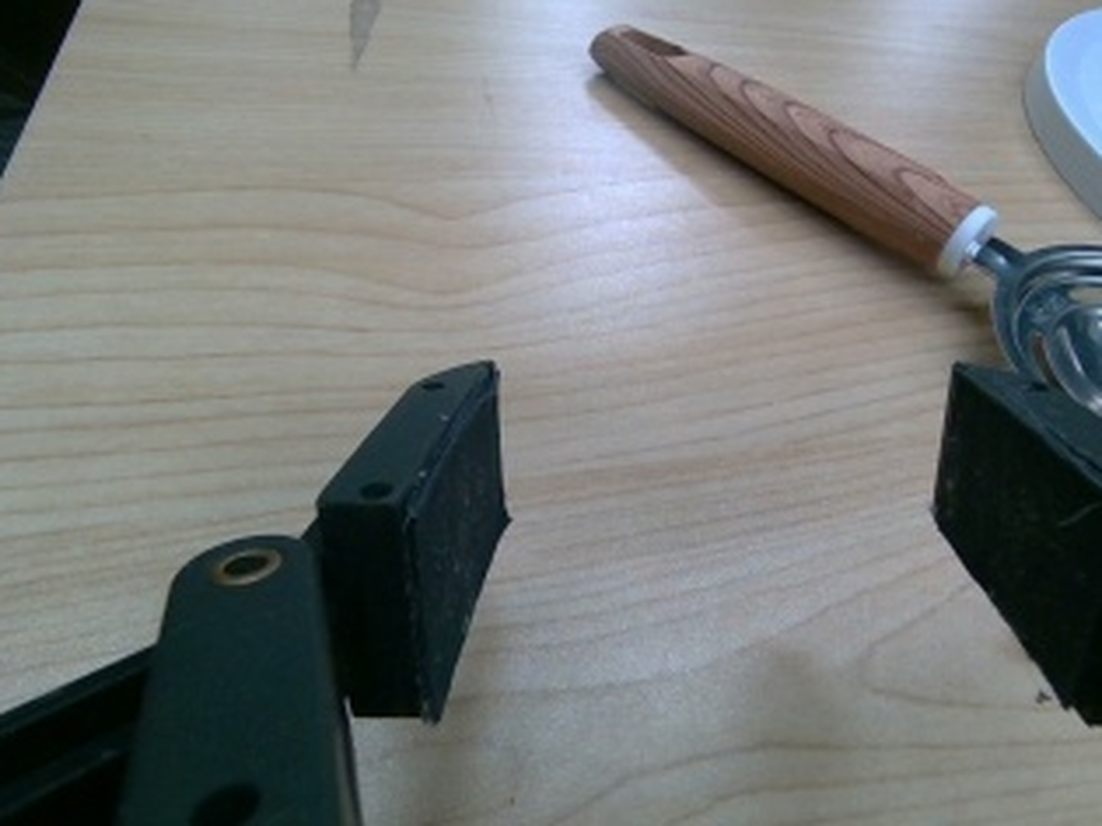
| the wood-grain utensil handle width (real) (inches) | 0.7 |
